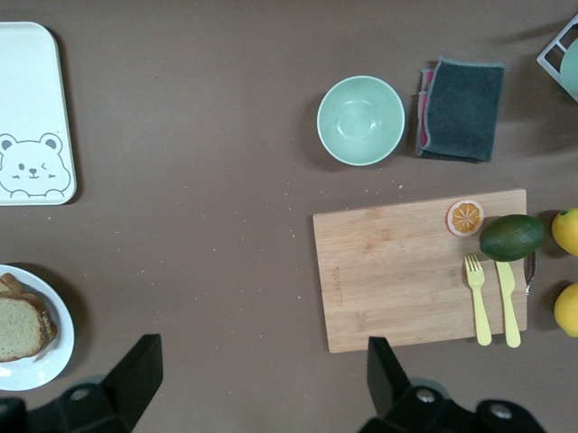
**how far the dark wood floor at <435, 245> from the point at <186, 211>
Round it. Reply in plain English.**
The camera can't see the dark wood floor from here.

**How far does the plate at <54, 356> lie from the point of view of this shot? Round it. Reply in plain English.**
I'd estimate 58 cm.

